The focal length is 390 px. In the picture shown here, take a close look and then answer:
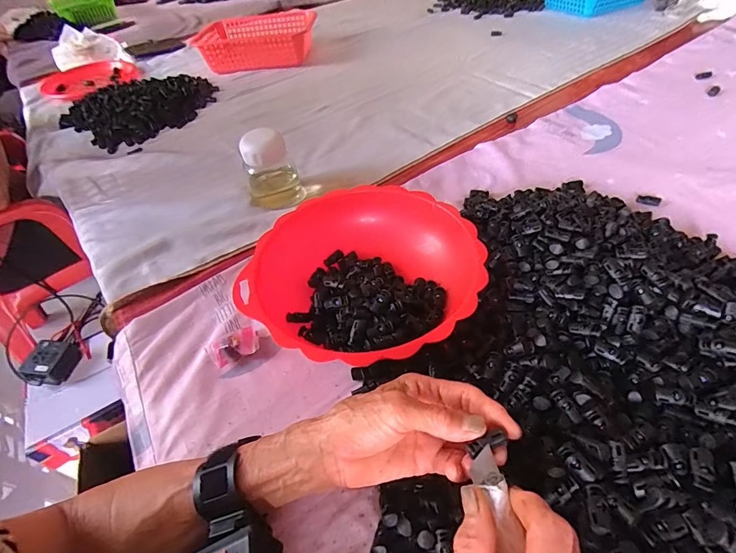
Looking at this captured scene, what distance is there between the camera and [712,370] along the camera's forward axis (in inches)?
12.54

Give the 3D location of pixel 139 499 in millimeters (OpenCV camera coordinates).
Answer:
(-177, 172, 299)

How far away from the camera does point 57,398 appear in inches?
30.43

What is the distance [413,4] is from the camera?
116.2 cm

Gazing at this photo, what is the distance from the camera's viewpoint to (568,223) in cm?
44.3

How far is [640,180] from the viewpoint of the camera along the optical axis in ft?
1.86

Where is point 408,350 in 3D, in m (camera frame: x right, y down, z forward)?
(0.036, 0.066, 0.344)

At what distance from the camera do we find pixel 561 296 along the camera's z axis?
0.39 m

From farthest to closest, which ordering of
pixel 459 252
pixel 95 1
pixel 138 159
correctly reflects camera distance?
pixel 95 1, pixel 138 159, pixel 459 252

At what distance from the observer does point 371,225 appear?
0.48 metres

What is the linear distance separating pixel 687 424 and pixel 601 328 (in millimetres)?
97

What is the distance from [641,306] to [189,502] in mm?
427

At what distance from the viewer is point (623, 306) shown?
0.37m

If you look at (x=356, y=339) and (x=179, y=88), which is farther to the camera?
(x=179, y=88)

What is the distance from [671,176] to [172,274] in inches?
28.20

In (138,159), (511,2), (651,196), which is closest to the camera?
(651,196)

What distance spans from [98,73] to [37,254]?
0.55 metres

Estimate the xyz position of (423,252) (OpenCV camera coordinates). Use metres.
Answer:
(0.065, -0.028, 0.452)

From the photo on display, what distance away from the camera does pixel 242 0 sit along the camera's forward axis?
57.96 inches

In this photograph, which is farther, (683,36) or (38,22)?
(38,22)

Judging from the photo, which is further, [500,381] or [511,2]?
[511,2]

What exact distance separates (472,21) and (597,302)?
108.6 cm

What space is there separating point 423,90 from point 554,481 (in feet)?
2.51
